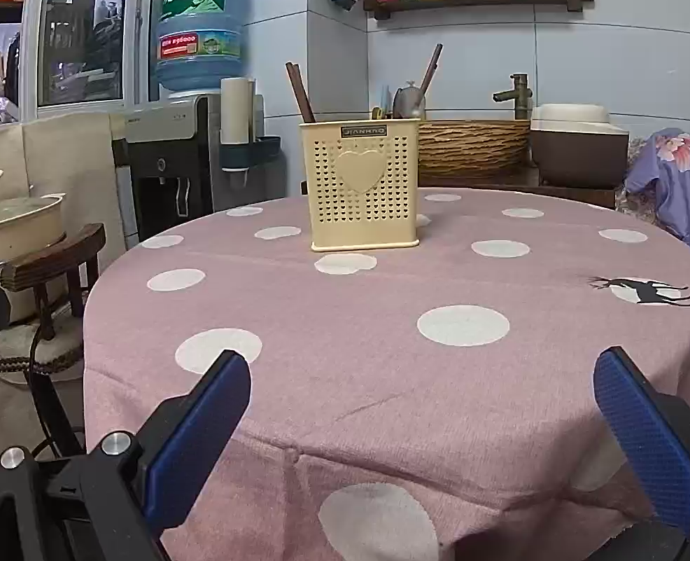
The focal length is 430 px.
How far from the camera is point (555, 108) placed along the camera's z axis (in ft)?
2.55

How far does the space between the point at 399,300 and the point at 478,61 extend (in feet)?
3.86

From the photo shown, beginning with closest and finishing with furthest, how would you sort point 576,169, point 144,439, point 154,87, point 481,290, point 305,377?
point 144,439 < point 305,377 < point 481,290 < point 576,169 < point 154,87

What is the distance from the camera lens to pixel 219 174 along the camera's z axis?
107.1cm

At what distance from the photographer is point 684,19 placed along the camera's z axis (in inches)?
33.05

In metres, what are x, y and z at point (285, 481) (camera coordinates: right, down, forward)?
(-0.034, 0.106, 0.209)

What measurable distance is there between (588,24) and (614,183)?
64.9cm

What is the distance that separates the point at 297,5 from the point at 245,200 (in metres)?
0.57

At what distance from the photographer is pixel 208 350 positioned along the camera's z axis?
316 millimetres

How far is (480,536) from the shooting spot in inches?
7.45

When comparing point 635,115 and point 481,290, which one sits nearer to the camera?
point 481,290

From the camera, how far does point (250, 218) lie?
0.73 meters

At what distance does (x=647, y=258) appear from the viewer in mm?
402

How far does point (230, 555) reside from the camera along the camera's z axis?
19.2 cm

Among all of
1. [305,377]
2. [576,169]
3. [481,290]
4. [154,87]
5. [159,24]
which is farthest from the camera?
[154,87]

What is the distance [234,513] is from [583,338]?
25.8 centimetres

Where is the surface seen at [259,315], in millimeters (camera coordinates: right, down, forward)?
(-75, 31, 369)

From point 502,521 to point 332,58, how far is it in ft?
4.21

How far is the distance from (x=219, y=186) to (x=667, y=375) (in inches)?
41.89

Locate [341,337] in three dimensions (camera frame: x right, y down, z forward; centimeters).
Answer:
(-0.3, 4.2, 32.2)

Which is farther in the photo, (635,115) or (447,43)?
(447,43)

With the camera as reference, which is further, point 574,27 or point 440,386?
point 574,27

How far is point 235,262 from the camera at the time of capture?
0.51m
